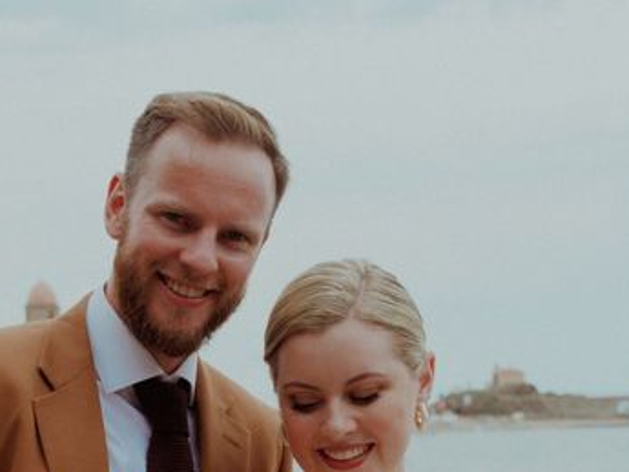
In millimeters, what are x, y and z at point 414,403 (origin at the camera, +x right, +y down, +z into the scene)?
(215, 360, 3717)

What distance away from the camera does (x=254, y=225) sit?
147 inches

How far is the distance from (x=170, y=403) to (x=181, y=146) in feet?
1.93

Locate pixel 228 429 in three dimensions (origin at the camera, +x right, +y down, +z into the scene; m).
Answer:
(-0.20, 0.45, 4.02)

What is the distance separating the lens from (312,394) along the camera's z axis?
3.59m

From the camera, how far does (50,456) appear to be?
362 centimetres

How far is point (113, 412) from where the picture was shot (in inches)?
150

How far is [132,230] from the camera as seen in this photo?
3736 mm

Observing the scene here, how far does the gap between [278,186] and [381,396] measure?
22.8 inches

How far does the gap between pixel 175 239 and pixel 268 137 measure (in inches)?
12.6

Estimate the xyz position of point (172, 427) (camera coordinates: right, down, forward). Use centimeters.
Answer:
(-32, 43, 382)

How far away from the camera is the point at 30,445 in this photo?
3.63m

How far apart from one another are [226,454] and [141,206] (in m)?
0.64

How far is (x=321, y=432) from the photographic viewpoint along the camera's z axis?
140 inches

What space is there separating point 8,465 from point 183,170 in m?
0.73

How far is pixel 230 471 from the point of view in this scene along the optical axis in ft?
13.0

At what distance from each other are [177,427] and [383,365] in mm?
541

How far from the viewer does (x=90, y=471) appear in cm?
365
